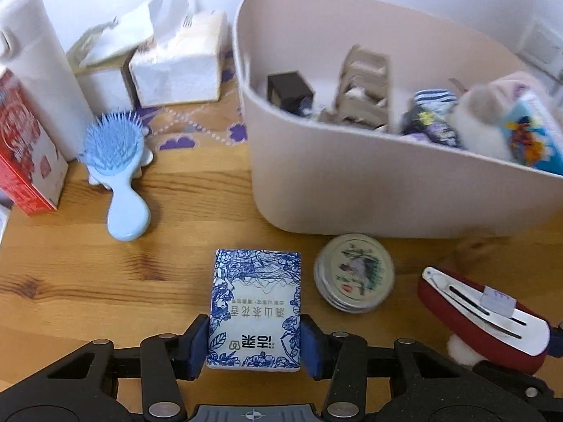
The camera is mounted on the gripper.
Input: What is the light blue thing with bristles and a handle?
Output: It is a hairbrush.
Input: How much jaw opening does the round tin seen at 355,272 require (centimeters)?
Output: 5.3
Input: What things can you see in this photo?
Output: There's a hairbrush, a patterned packet, a round tin, a large pale bin with various items inside, a red and white box, a white bottle, some other boxes, a red and white object on the right and a black gripper, all on or above a table.
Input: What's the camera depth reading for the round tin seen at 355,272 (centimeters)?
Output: 19.1
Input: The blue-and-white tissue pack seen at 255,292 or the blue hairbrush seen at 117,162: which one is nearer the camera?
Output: blue-and-white tissue pack
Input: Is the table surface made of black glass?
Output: No, it's brown wood.
